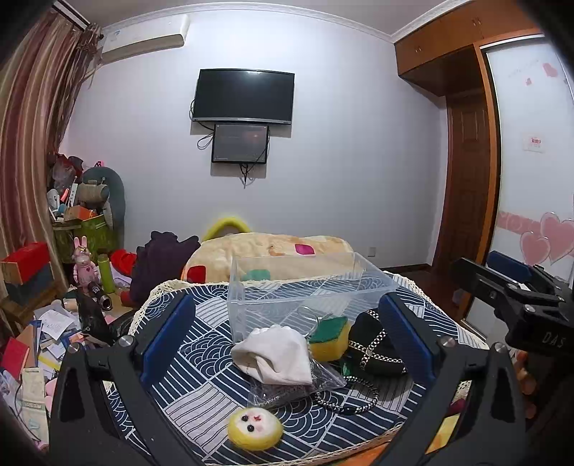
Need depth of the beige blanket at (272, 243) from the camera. approximately 92.2 cm
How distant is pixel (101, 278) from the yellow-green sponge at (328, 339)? approximately 104.4 cm
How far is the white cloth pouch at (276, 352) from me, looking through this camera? approximately 20.2 cm
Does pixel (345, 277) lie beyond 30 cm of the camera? yes
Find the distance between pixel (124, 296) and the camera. approximately 69.1 cm
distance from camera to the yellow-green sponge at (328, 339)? approximately 21.1 cm
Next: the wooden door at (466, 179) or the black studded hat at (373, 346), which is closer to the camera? the black studded hat
